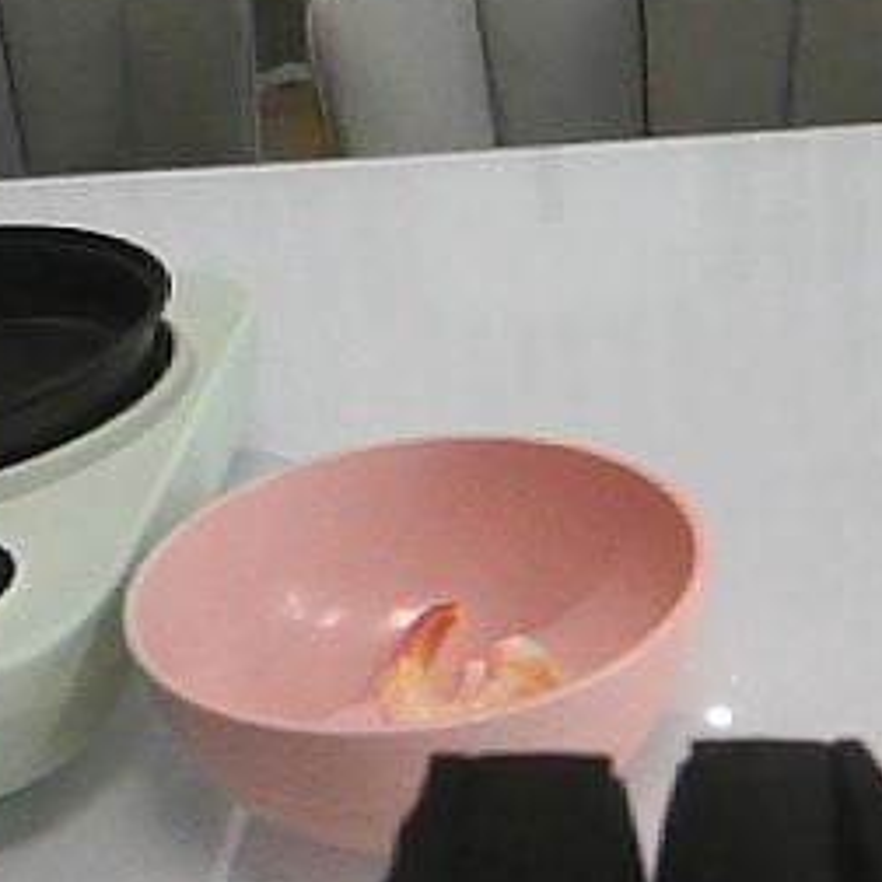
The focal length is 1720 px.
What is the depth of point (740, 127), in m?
1.321
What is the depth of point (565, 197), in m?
0.821
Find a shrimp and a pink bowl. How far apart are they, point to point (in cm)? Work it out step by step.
Shrimp: pixel (516, 670), depth ≈ 42.8 cm
Pink bowl: pixel (264, 610), depth ≈ 43.1 cm
Difference across the image ≈ 6.5 cm
Depth difference = 43.1 − 42.8 = 0.3 cm
Total distance = √(difference across the image² + depth difference²) = √(6.5² + 0.3²) = 6.5 cm
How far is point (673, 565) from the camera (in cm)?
40.8
